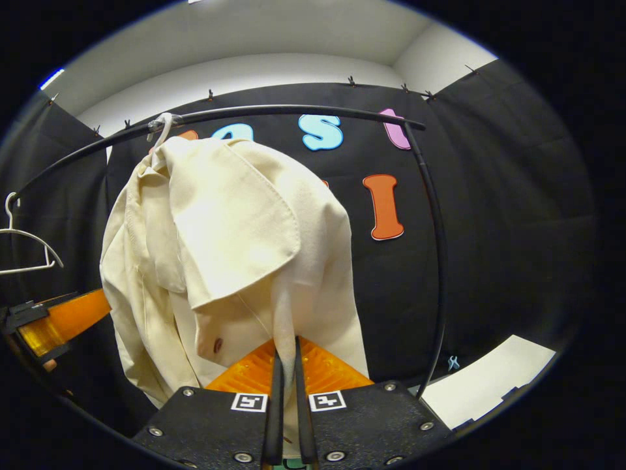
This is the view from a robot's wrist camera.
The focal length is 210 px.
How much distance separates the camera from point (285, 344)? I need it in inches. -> Somewhere near 4.4 inches.
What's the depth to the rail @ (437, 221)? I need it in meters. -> Depth: 0.322 meters.
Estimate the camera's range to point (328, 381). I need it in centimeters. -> It's roughly 8.0 centimeters from the lens.
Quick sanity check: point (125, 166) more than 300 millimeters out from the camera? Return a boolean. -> true
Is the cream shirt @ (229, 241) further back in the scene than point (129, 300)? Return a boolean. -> false
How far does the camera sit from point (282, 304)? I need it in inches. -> I'd say 4.8 inches.
